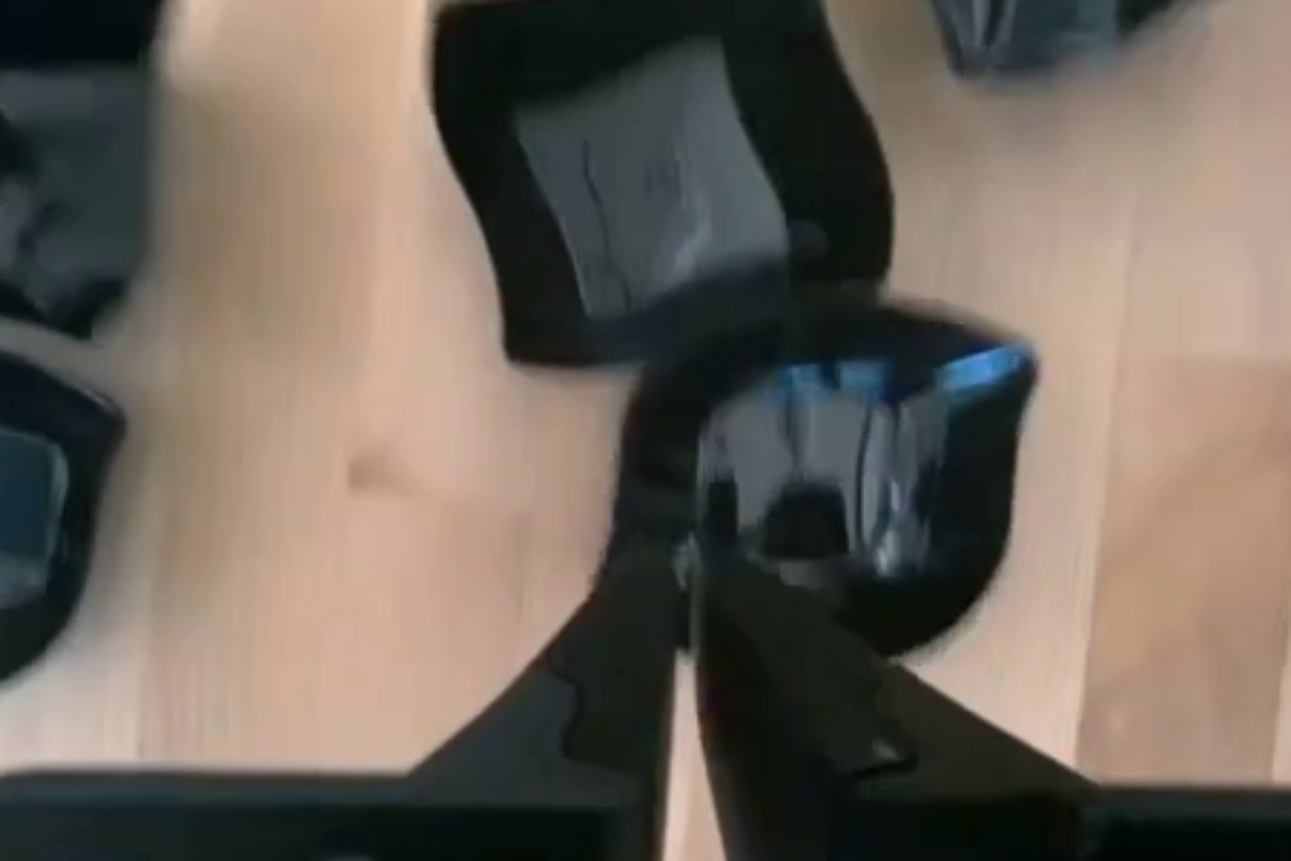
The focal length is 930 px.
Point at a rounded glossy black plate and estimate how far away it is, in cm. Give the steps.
Location: (821, 431)
Edges: (636, 398), (1011, 516)
Size in pixels = sqrt((1011 - 636)^2 + (516 - 398)^2) = 393 px
Actual size ≈ 9.4 cm
Distance = focal length * actual size / size in pixels = 930 * 9.4 / 393 = 22.2 cm
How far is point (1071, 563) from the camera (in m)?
0.244
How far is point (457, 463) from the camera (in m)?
0.246
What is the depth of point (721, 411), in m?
0.219
